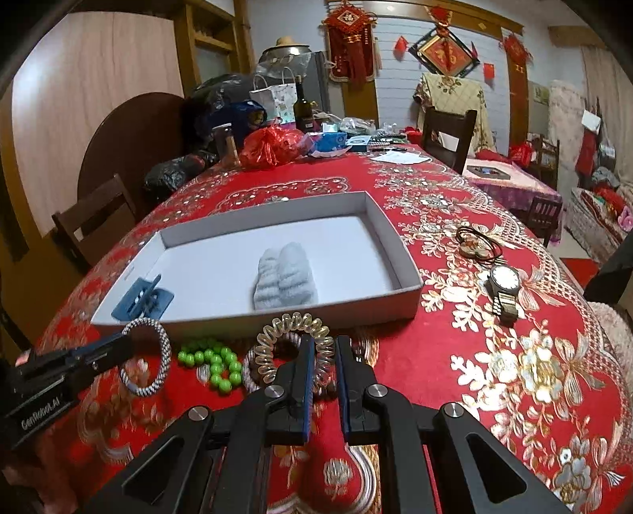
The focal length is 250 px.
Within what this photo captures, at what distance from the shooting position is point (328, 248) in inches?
11.20

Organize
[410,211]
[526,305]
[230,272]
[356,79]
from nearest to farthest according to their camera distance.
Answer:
[526,305] → [230,272] → [410,211] → [356,79]

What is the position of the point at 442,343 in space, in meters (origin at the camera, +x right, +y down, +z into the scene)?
(0.095, 0.063, 0.159)

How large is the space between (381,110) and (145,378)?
9.652ft

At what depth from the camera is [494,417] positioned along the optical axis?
0.331ft

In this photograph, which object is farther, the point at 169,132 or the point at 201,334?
the point at 169,132

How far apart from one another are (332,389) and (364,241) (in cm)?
18.4

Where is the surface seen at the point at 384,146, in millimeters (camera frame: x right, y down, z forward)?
(248, -414, 820)

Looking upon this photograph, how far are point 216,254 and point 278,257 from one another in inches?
5.25

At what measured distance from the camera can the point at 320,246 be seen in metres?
0.290

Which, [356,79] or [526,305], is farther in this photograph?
[356,79]

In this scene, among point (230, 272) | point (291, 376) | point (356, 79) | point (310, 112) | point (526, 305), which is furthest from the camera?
point (356, 79)

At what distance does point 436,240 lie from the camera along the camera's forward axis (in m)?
0.274

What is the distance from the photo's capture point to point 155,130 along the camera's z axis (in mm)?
1051

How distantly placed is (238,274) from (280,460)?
0.649 ft

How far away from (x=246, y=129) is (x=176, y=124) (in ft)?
2.579

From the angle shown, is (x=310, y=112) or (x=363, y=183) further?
(x=310, y=112)

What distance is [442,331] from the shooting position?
0.168 meters

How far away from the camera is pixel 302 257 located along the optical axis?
210 millimetres

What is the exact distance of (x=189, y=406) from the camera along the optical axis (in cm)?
13.9

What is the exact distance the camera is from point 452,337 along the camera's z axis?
16.2 cm

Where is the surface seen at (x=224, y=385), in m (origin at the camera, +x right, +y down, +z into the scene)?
(-0.065, 0.089, 0.147)

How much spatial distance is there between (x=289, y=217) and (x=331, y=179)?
0.714ft
